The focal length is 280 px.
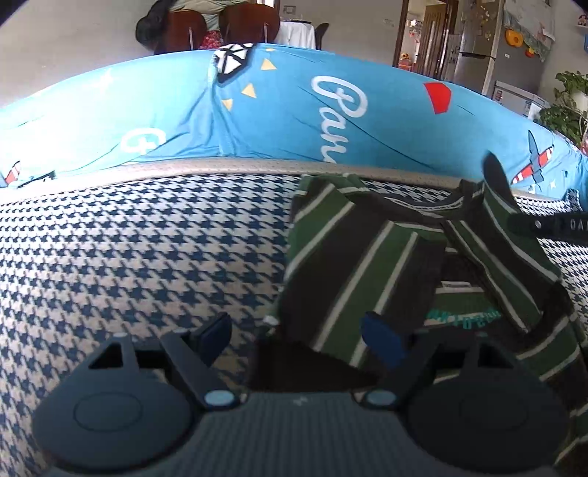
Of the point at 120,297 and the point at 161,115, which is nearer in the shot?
the point at 120,297

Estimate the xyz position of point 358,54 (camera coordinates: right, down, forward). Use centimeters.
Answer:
(80.5, -274.0, 297.9)

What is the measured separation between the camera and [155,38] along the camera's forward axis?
1.060 m

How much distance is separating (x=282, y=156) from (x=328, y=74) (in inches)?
5.48

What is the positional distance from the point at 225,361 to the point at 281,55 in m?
0.379

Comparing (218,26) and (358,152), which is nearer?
(358,152)

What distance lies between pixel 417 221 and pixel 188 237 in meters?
0.251

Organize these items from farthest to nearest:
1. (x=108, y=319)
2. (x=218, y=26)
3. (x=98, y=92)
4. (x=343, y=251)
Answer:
(x=218, y=26) → (x=98, y=92) → (x=343, y=251) → (x=108, y=319)

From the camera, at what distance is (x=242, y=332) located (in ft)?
0.635

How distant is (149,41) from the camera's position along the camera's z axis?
3.522ft

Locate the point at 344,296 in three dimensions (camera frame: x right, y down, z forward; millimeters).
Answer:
(36, 34, 215)

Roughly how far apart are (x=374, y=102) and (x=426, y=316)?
309 millimetres

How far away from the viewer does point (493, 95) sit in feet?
4.883

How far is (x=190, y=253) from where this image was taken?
0.785 feet

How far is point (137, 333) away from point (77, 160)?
347 millimetres

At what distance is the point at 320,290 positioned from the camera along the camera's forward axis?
214mm

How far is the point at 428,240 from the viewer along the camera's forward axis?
0.275 metres

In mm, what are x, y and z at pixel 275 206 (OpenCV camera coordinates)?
(-27, -52, 298)

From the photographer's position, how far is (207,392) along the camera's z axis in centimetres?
6.2

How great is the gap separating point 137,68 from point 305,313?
1.323 ft

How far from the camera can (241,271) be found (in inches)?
9.15

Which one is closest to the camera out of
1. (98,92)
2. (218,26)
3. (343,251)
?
(343,251)

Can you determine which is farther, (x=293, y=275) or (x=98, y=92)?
(x=98, y=92)
